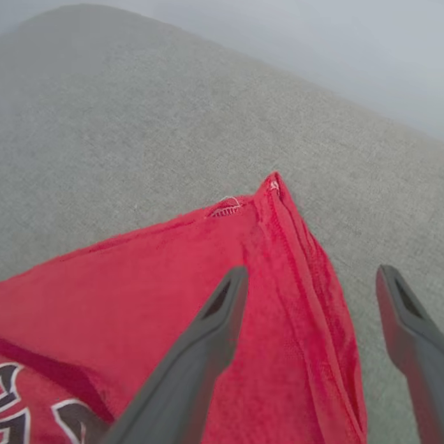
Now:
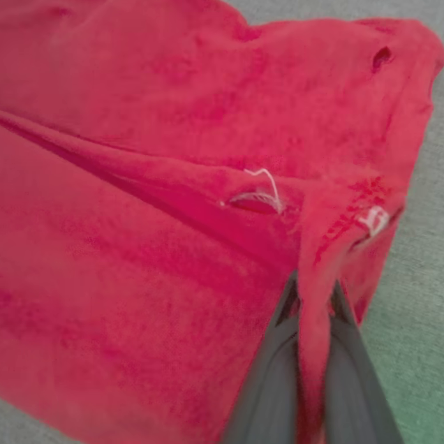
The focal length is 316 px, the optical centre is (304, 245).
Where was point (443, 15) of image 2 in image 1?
out of view
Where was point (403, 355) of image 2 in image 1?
out of view
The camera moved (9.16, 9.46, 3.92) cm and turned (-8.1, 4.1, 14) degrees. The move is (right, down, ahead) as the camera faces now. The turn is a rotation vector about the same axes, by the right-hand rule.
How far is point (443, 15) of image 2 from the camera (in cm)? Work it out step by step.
Match in image 1: out of view, so can't triangulate
Estimated depth: about 17.4 cm
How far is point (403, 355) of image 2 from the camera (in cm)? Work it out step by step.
Match in image 1: out of view, so can't triangulate
Estimated depth: about 11.8 cm
